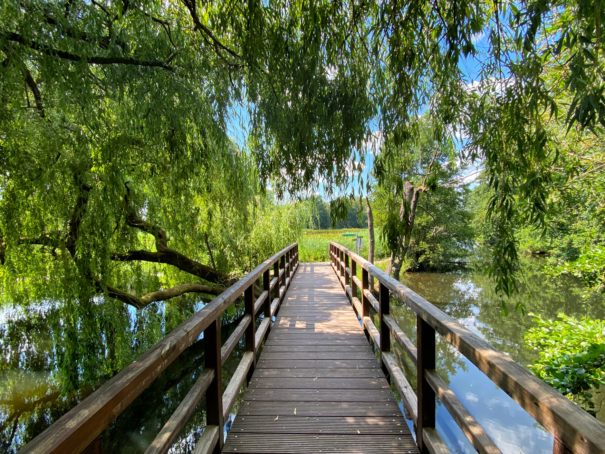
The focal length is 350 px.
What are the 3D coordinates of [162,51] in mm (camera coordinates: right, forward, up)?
(-1010, 2538, 1254)

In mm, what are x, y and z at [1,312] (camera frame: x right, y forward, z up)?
(-5412, 6157, -1537)

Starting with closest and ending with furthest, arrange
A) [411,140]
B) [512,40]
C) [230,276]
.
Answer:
[512,40] → [411,140] → [230,276]

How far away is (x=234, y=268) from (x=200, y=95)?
503cm

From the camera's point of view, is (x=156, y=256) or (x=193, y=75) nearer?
(x=193, y=75)

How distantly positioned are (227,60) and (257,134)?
62cm

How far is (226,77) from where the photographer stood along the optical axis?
2.60 m

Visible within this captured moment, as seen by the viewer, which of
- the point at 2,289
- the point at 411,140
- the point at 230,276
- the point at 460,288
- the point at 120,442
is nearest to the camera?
the point at 411,140

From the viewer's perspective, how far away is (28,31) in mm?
1864

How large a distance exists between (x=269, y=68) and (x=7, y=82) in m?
1.42

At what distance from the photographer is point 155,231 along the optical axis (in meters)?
4.57

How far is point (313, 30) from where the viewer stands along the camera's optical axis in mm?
2079

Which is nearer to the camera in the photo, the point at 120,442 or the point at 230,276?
the point at 120,442

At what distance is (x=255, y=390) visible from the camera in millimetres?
2452

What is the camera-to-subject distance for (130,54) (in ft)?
7.63

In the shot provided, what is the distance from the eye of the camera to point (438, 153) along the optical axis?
283 cm

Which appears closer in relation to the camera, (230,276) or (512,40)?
(512,40)

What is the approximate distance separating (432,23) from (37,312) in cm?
577

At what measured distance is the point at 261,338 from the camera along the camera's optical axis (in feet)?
10.2

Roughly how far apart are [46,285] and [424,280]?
1244 centimetres

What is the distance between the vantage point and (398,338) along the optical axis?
223cm

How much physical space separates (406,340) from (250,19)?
6.97 feet

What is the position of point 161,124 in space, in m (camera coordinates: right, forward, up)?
(-1.11, 2.75, 0.80)
